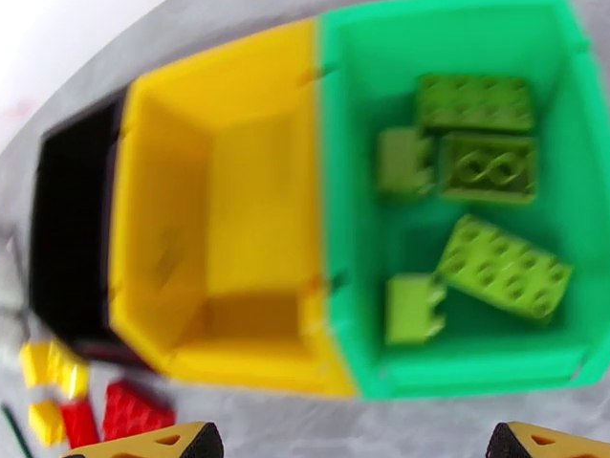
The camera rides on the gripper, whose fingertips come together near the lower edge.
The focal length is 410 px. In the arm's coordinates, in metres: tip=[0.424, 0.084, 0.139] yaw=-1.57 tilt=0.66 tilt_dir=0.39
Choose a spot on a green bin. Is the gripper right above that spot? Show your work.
Green bin: at (590, 106)
Going straight down, the gripper lands at: (412, 379)
Offset right in the picture ≈ 0.081 m
Offset up in the picture ≈ 0.106 m
Picture right, in the arm's axes = (cos(yaw), sin(yaw)) = (cos(-1.57), sin(-1.57)) = (0.001, -1.000)
Picture up, in the arm's axes = (-sin(yaw), cos(yaw)) = (1.000, 0.001)
Move = offset right × picture right + offset up × picture up = 0.081 × (0.001, -1.000) + 0.106 × (1.000, 0.001) = (0.106, -0.081) m
New position = tip + move = (0.424, 0.084) + (0.106, -0.081) = (0.530, 0.003) m
Distance to move = √(0.106² + (-0.081)²) = 0.133 m
Lined up (within 0.02 m)? 0.133 ≥ 0.02, so no
